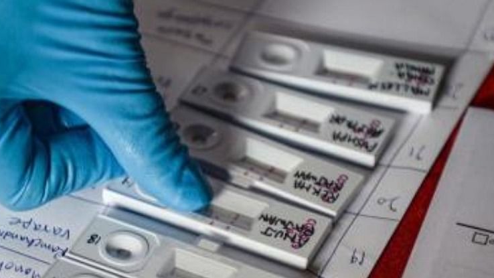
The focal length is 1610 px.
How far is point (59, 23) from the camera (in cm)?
45.9
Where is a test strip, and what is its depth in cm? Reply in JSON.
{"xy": [189, 272], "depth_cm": 47.9}
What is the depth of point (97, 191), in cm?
50.6
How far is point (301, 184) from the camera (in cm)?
49.7
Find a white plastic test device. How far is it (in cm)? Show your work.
Location: (341, 70)
Endpoints: (236, 53), (437, 89)
Apparent size = √((437 - 236)² + (89 - 53)²) = 204 px
Physical size ≈ 6.8 cm
Distance = focal length × physical size / apparent size = 1610 × 6.8 / 204 = 53.7 cm
